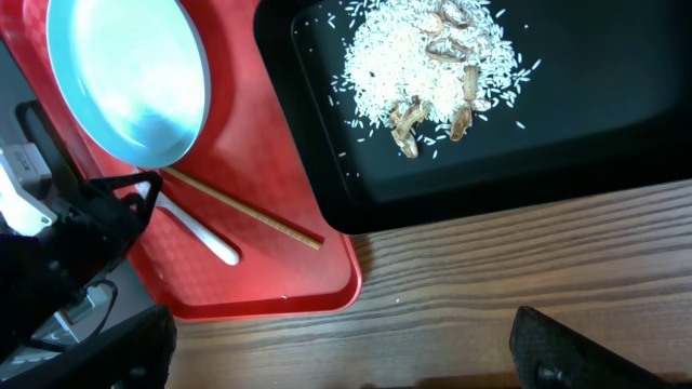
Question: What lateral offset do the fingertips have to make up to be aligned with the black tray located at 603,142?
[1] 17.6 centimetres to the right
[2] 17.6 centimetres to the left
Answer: [1] 17.6 centimetres to the right

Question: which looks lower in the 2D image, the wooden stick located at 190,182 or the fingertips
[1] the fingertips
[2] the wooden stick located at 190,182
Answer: [1] the fingertips

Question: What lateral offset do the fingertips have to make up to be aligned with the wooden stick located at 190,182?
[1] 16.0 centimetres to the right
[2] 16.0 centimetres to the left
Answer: [2] 16.0 centimetres to the left

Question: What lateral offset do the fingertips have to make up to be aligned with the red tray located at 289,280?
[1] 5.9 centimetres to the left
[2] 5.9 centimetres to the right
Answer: [1] 5.9 centimetres to the left

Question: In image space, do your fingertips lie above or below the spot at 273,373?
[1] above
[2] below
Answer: [1] above

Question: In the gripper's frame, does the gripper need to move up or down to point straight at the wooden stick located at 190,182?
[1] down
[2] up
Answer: [1] down

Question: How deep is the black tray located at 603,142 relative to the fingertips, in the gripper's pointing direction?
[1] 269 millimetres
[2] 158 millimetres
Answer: [2] 158 millimetres

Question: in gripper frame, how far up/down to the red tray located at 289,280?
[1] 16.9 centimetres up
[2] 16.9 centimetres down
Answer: [2] 16.9 centimetres down

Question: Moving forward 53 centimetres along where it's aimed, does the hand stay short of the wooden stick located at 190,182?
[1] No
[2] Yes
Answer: [1] No

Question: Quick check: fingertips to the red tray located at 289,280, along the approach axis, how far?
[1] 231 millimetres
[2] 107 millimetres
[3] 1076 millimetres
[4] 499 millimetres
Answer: [1] 231 millimetres

